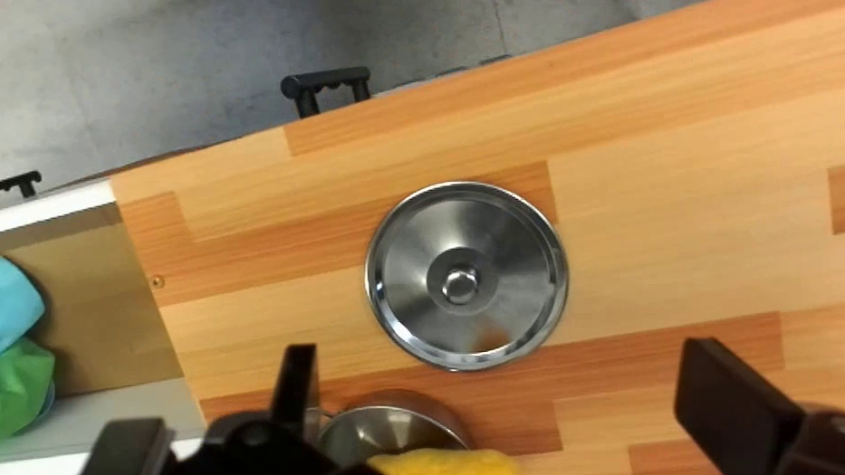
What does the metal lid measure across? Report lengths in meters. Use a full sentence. The metal lid measures 0.097 metres across.
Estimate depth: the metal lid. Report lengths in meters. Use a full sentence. Measured from the camera, the metal lid is 0.321 metres away.
